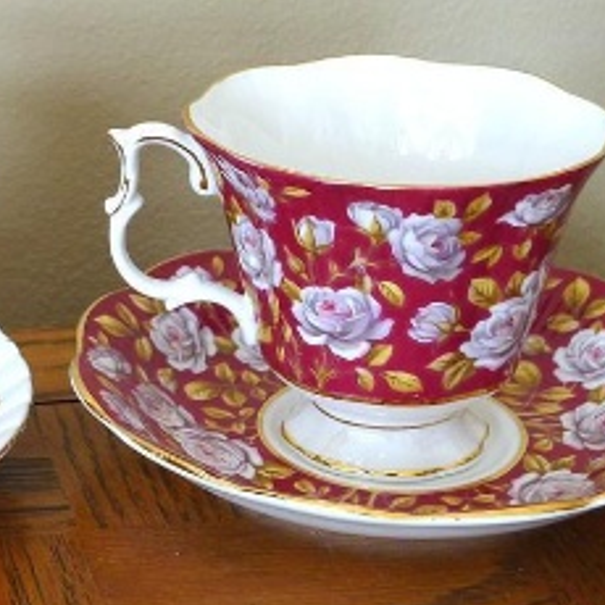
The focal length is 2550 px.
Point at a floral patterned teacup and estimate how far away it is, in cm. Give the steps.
Position in the image: (380, 240)
Edges: (106, 209), (548, 256)
Span in the image = √((548 - 106)² + (256 - 209)²) = 444 px
Physical span ≈ 9.4 cm
Depth = focal length × physical span / span in the image = 2550 × 9.4 / 444 = 54.0 cm
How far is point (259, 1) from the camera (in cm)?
65.3
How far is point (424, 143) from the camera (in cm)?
57.8
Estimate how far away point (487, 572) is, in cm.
52.0
